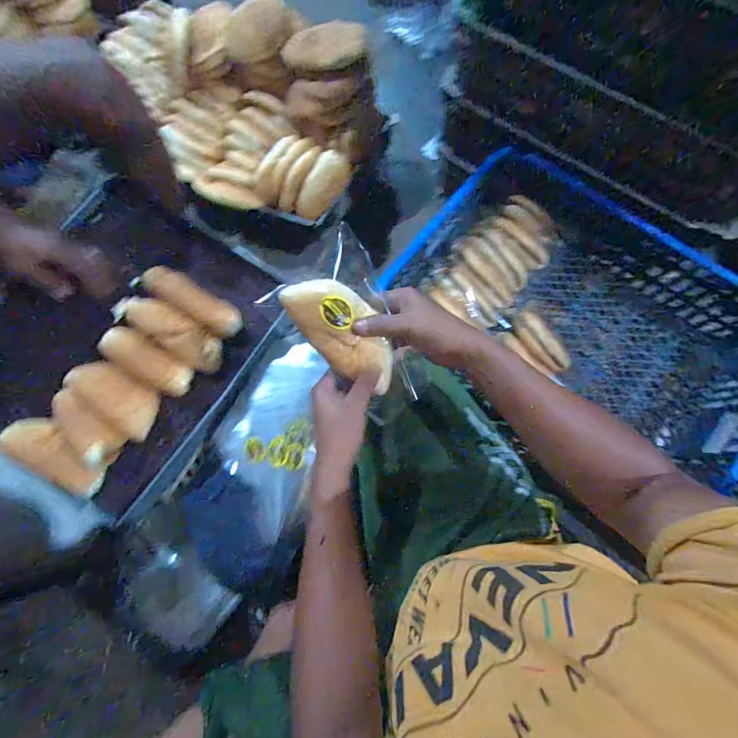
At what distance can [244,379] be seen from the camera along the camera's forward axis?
2.065 ft

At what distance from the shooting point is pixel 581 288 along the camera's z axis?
771 mm

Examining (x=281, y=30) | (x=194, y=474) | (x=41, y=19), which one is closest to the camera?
(x=194, y=474)

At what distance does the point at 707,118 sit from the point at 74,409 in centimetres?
105.6

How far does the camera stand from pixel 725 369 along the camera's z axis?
2.217 feet

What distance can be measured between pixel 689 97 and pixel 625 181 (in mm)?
138

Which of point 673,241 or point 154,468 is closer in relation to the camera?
point 154,468

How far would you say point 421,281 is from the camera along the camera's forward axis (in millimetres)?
703

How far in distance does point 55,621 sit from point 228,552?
0.711 feet

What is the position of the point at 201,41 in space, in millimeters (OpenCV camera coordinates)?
(-382, -747, 846)

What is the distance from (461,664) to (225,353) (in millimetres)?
516

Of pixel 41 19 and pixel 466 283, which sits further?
pixel 41 19

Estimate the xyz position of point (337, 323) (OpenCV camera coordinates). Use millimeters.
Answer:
(-33, -48, 389)

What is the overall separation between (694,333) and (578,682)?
0.748 m

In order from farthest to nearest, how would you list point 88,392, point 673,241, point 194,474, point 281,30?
1. point 281,30
2. point 673,241
3. point 194,474
4. point 88,392

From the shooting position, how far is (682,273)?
0.693 m

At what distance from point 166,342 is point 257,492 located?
11.30 inches

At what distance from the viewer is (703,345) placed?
69.5cm

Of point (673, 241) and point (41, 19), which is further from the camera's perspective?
point (41, 19)

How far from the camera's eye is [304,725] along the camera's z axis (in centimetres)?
30.5

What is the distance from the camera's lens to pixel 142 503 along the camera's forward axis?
0.567 m

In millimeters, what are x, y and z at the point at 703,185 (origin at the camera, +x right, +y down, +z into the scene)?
(563, -308, 624)

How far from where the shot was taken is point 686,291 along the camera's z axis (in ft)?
2.299
